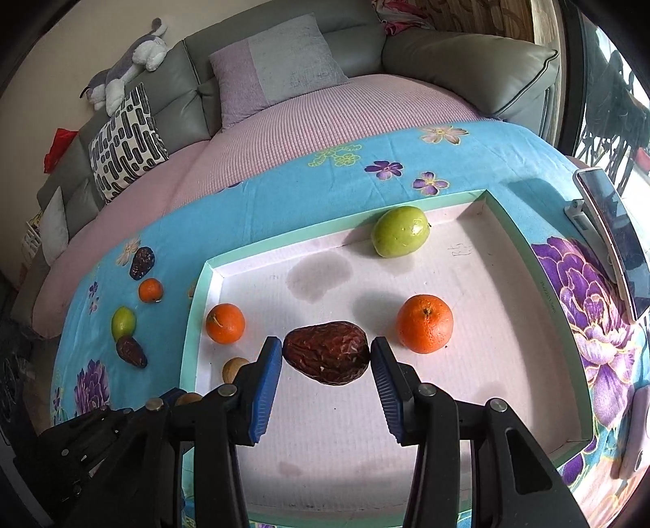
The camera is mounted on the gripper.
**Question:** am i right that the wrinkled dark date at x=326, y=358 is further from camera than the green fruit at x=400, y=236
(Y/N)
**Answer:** N

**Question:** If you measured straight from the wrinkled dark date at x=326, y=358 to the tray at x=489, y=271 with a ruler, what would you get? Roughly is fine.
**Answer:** The actual distance between the wrinkled dark date at x=326, y=358 and the tray at x=489, y=271 is close to 6 inches.

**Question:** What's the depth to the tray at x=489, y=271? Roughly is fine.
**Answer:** From where the picture was taken, the tray at x=489, y=271 is about 7 inches away.

